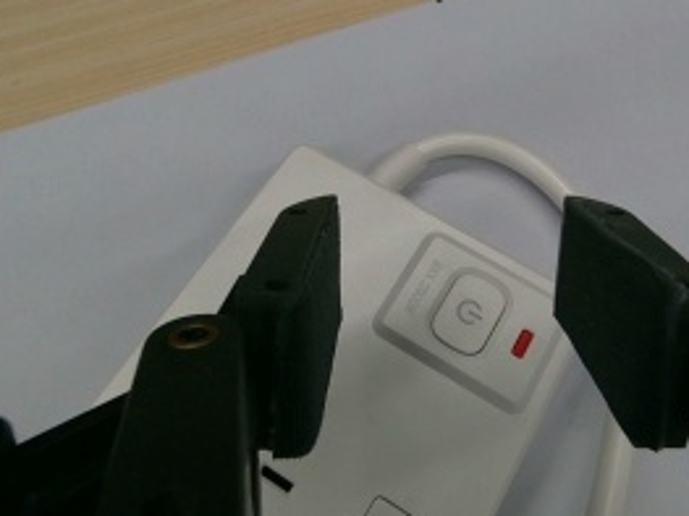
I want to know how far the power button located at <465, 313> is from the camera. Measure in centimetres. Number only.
12.9
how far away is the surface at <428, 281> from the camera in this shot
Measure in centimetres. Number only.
13.3
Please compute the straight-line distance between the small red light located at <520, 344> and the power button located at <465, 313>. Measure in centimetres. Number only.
1.4
